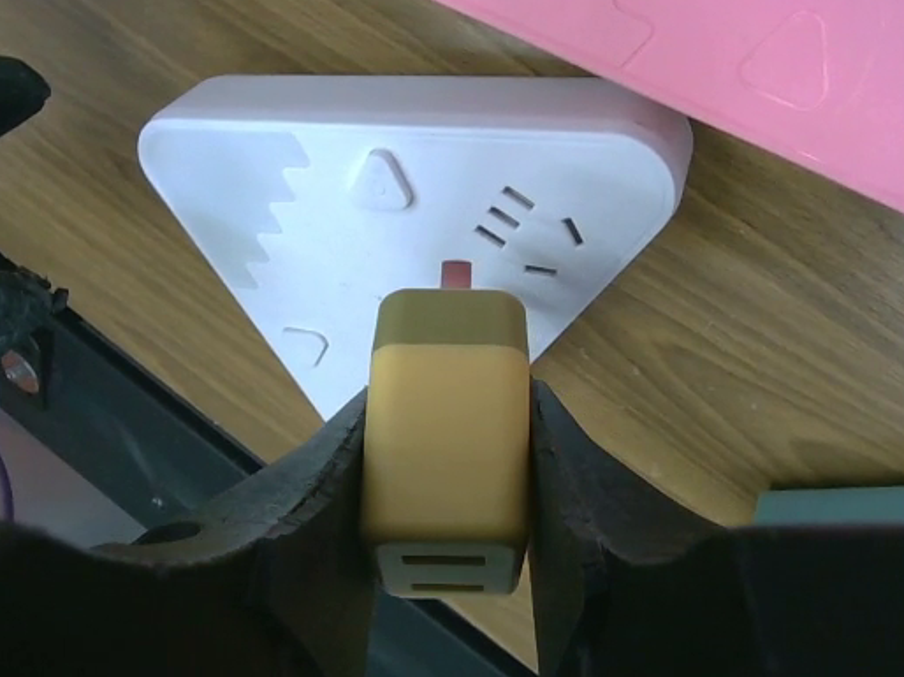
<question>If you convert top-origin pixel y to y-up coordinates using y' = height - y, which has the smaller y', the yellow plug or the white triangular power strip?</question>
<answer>The yellow plug</answer>
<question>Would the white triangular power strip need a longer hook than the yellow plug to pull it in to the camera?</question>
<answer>Yes</answer>
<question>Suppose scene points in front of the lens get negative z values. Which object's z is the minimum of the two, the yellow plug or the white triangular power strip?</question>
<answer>The white triangular power strip</answer>
